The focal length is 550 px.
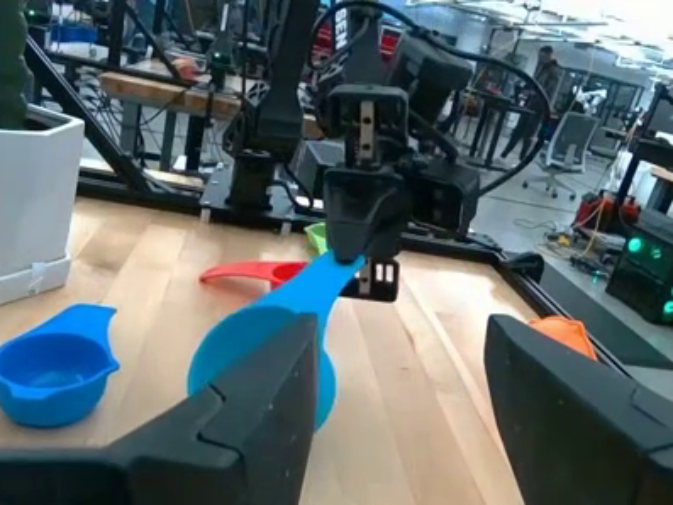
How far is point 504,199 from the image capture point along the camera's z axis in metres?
4.72

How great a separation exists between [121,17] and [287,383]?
6.922 ft

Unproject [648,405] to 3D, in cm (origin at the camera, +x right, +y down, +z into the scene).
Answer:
(3.9, 1.9, 6.7)

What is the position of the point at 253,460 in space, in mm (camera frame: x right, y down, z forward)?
(-9, 23, 60)

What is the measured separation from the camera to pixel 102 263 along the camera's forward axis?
55.2 centimetres

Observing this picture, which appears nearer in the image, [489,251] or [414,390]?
[414,390]

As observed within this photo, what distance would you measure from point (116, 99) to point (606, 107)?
174.63 inches

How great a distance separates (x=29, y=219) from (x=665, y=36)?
17.662 feet

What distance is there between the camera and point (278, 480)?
0.07 m

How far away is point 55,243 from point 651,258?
3634 mm

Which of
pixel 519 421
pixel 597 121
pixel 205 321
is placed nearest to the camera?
pixel 519 421

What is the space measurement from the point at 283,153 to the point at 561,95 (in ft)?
16.31

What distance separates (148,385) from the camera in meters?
0.39

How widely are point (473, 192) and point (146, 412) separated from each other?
288mm

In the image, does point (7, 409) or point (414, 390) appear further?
point (414, 390)

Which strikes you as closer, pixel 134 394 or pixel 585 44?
pixel 134 394

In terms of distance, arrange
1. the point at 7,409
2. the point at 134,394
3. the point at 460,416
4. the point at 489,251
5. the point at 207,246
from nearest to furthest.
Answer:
1. the point at 7,409
2. the point at 134,394
3. the point at 460,416
4. the point at 207,246
5. the point at 489,251

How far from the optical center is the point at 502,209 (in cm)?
451.0

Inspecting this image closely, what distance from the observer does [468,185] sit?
1.397 ft

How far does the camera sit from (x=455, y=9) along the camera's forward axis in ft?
16.99

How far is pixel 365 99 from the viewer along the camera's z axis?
15.06 inches

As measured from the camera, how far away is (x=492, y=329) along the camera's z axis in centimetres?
10.1

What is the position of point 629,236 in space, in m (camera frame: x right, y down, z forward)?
(1.895, -0.103, 3.474)
